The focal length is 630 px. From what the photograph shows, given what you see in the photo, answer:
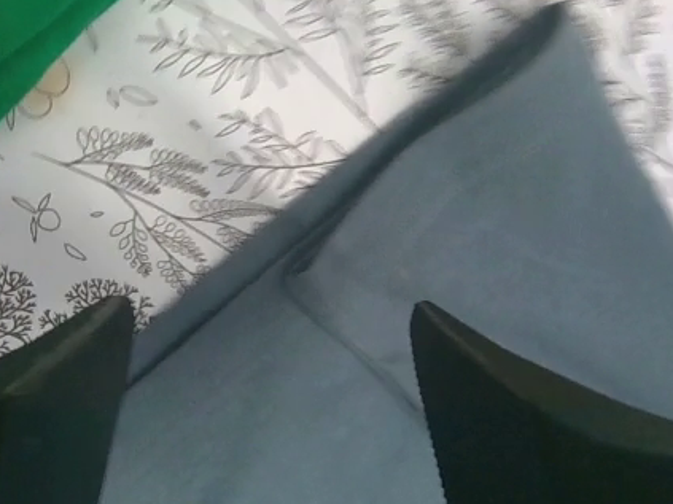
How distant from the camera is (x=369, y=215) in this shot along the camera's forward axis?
6.82 inches

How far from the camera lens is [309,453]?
199 millimetres

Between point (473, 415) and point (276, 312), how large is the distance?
3.34 inches

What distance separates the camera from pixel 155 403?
17.6cm

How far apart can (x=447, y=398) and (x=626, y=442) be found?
0.05m

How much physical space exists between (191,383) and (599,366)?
137 mm

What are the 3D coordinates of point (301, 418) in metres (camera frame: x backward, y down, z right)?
(-0.194, 0.052, -0.011)

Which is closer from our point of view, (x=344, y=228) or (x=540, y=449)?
(x=540, y=449)

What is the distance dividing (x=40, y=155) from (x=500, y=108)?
0.12m

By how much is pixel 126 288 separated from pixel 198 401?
4.0 centimetres

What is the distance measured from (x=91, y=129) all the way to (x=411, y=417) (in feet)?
0.44

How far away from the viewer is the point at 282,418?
0.19 metres

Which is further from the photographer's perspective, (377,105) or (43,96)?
(377,105)

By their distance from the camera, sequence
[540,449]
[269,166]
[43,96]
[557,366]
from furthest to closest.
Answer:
[557,366], [269,166], [43,96], [540,449]

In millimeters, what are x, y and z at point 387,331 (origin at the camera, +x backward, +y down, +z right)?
(-189, 24, 15)

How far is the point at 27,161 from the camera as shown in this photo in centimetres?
14.9

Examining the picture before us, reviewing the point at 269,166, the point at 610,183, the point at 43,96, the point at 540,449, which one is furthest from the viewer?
the point at 610,183

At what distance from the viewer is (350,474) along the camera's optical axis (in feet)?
0.68

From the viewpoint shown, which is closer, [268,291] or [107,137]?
[107,137]

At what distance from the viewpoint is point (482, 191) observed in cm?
18.2

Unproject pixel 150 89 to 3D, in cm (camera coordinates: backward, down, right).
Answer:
(-15.5, -4.2, -4.8)

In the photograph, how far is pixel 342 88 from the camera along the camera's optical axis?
0.17 m

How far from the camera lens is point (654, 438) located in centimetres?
7.4
